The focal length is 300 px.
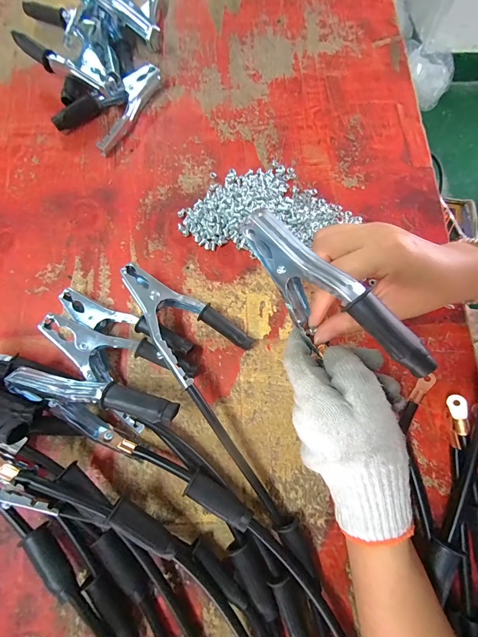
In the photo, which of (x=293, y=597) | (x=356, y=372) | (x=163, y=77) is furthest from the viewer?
(x=163, y=77)

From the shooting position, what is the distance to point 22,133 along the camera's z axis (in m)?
0.396

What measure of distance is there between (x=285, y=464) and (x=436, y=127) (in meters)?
1.733

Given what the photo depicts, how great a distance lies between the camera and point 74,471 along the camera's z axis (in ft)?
0.833

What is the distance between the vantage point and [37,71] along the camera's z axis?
42.4cm

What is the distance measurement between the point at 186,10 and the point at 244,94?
0.191m

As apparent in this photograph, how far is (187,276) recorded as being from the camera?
33.9 cm

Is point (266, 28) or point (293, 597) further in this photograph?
point (266, 28)

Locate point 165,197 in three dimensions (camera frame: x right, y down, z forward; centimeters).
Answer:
(-8.9, -14.8, 36.6)

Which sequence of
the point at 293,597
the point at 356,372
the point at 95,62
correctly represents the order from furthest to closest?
the point at 95,62
the point at 293,597
the point at 356,372

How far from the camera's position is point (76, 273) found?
341 millimetres

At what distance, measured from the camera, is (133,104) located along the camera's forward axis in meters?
0.381

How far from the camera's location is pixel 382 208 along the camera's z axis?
0.362 m

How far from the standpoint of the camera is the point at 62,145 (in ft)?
1.279

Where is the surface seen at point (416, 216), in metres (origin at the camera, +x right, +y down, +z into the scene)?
(0.212, -0.122, 0.358)

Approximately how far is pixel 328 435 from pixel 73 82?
1.683 ft

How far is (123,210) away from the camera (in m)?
0.362

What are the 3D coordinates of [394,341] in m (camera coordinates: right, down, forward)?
(0.093, 0.014, 0.179)

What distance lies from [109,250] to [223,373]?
195 millimetres

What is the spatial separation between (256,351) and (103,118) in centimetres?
37.4

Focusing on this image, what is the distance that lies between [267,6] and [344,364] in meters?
0.570

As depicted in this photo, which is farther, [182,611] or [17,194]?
[17,194]

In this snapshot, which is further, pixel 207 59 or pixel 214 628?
pixel 207 59
